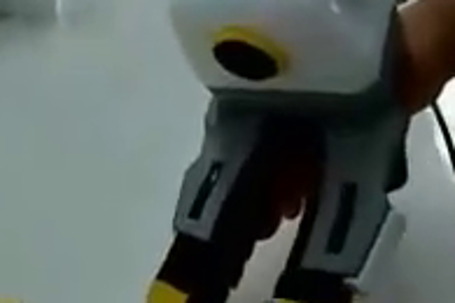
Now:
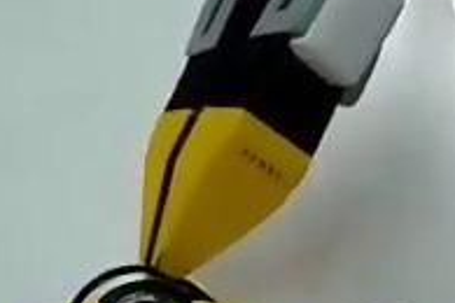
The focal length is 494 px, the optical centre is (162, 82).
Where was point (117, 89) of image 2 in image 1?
[120, 226]
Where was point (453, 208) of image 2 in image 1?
out of view
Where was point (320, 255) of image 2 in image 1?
out of view
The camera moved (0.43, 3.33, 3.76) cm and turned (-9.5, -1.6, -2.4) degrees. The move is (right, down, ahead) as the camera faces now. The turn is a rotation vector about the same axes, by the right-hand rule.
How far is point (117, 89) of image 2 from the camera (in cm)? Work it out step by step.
In image 1: (120, 226)
Lens distortion: too large to triangulate
Estimated depth: about 26.4 cm
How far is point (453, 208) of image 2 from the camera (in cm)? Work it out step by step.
In image 1: out of view, so can't triangulate
Estimated depth: about 17.9 cm
